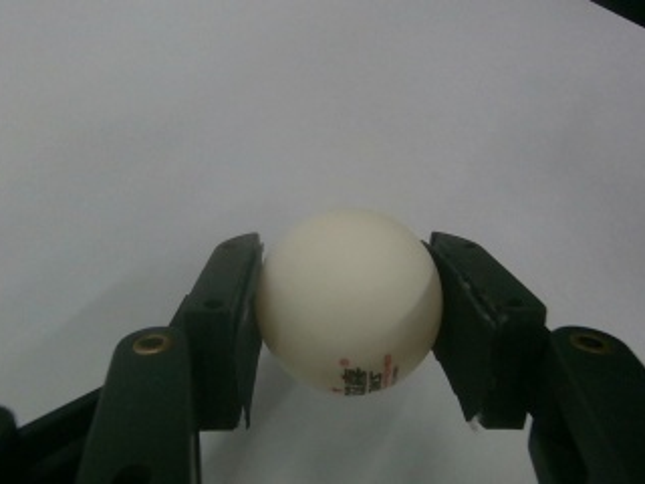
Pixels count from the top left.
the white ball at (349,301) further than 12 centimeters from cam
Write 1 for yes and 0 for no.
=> 0
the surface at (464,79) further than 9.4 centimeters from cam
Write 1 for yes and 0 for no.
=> 1
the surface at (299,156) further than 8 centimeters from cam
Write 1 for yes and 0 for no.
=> 1
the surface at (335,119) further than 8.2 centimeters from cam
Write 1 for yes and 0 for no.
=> 1
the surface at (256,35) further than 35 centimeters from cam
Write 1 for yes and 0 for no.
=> 0
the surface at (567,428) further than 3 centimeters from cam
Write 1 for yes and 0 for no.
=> 1
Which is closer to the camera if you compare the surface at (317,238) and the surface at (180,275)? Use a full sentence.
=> Checking the surface at (317,238) against the surface at (180,275), the one with less depth is the surface at (317,238).
